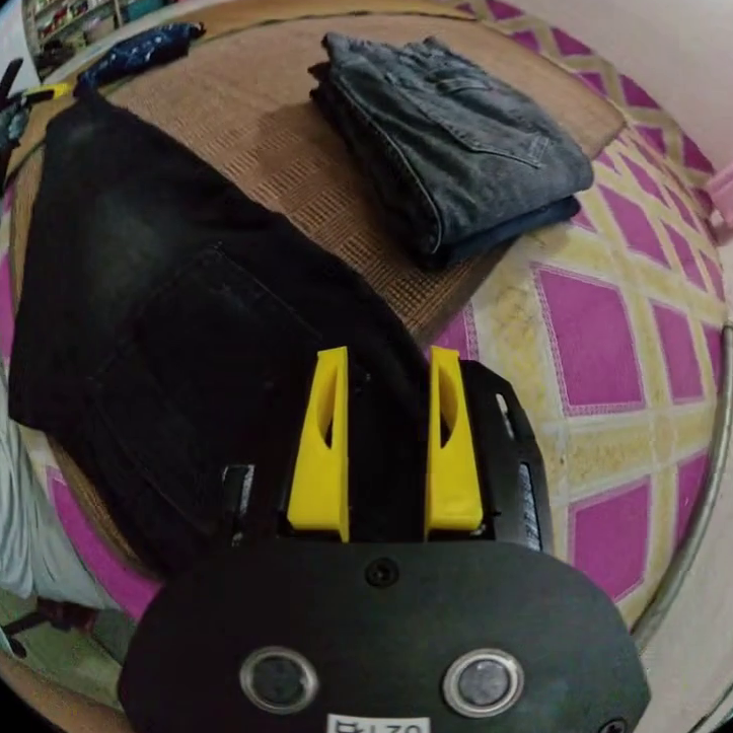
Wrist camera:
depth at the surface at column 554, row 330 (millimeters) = 272
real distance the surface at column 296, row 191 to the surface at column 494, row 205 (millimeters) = 201
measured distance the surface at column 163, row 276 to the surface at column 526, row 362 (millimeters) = 356
